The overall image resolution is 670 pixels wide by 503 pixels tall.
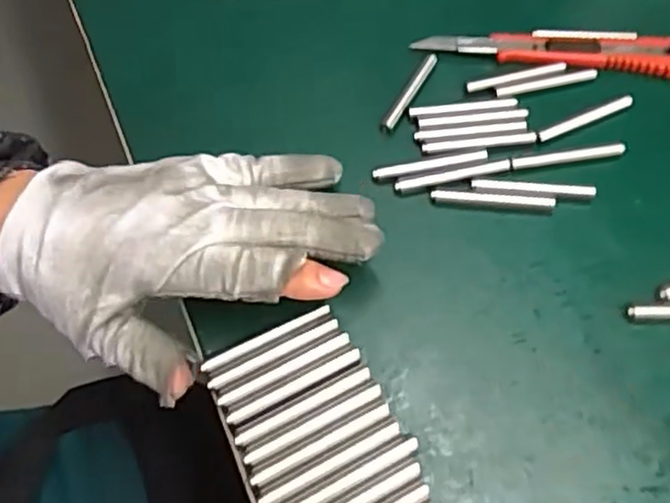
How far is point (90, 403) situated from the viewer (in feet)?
1.530

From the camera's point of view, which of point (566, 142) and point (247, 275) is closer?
point (247, 275)

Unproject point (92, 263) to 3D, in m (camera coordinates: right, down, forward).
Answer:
(-0.099, 0.003, 0.280)

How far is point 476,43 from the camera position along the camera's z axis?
377 mm

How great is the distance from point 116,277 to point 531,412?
0.174 meters

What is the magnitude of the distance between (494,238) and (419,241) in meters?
0.036

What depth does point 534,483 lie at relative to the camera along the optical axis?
0.279m

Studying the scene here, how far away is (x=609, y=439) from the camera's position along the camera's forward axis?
0.283 m

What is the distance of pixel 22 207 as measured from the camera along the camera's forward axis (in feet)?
0.968

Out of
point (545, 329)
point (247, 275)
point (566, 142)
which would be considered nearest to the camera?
point (247, 275)

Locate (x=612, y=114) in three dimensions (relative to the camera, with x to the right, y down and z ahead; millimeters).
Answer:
(148, -75, 354)

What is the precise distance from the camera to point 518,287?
12.38 inches

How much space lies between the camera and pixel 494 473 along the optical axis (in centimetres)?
28.0

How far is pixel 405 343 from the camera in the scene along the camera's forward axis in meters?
0.301

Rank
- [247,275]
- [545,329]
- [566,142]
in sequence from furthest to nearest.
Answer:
[566,142] → [545,329] → [247,275]

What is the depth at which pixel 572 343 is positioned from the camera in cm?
30.3

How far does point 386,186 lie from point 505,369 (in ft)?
0.334

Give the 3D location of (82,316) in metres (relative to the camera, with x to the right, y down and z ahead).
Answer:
(-0.101, 0.023, 0.280)

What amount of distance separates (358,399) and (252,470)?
4.8 cm

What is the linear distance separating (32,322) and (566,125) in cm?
49.9

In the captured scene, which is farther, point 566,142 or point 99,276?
point 566,142
